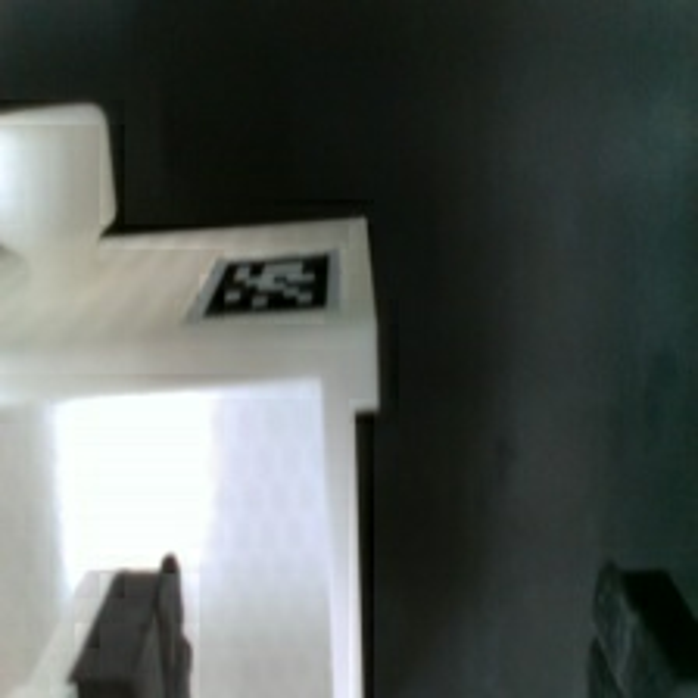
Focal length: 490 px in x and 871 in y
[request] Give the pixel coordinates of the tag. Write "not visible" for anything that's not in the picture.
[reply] (269, 288)
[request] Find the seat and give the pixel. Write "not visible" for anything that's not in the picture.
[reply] not visible
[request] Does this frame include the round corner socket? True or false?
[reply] false
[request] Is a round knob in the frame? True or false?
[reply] true
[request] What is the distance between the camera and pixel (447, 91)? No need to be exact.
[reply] about 108 mm
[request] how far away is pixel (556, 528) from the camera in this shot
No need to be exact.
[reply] about 128 mm
